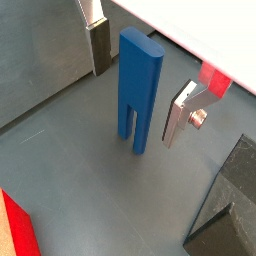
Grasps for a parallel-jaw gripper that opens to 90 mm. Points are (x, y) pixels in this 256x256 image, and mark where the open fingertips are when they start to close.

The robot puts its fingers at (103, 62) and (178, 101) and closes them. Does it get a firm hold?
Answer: Yes

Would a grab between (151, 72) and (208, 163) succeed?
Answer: No

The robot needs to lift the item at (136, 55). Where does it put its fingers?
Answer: [[117, 53], [163, 122]]

